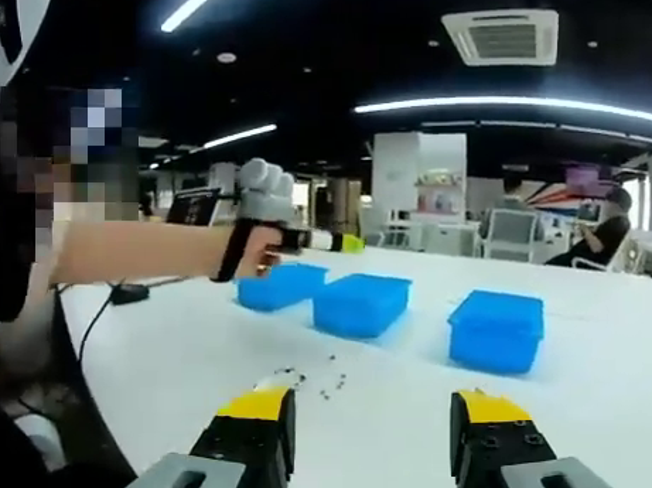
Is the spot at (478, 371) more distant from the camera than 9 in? yes
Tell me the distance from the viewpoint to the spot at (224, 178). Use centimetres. 479.5 cm
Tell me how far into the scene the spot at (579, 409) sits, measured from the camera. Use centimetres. 18.0 cm
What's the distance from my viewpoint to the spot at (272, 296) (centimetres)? 52.2 cm
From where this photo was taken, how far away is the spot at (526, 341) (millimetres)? 268 mm
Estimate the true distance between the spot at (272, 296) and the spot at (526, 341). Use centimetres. 41.0 cm
